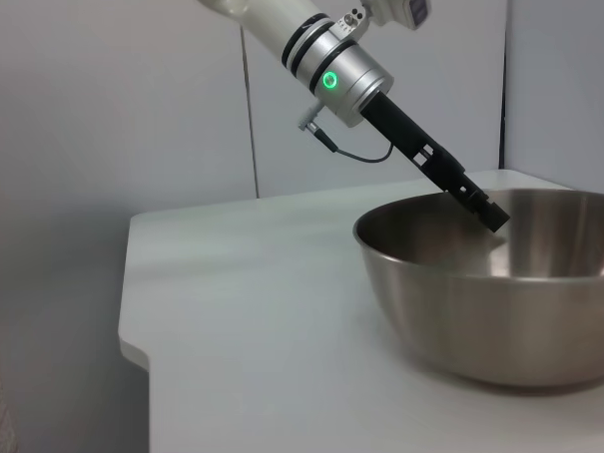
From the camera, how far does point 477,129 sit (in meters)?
1.048

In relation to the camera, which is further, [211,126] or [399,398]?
[211,126]

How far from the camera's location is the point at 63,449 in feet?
3.365

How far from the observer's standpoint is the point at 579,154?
899mm

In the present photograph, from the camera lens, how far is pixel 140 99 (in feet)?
2.918

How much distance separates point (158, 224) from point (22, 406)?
387 mm

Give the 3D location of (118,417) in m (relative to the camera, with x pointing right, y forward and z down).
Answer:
(-0.309, 1.033, 0.323)

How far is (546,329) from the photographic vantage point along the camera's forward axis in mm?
372

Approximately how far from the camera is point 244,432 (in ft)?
1.341

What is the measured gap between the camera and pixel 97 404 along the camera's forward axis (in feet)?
3.331

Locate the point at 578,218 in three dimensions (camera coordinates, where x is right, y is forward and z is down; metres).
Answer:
(0.238, 0.521, -0.007)

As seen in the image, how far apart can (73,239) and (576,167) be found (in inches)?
30.15

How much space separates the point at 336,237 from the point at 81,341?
47.2cm

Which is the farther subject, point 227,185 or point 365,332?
point 227,185

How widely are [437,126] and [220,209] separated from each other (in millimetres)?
395

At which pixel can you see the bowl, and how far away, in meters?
[496, 289], 0.369 meters

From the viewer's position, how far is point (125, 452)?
105.8cm

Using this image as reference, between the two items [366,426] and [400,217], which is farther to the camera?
[400,217]
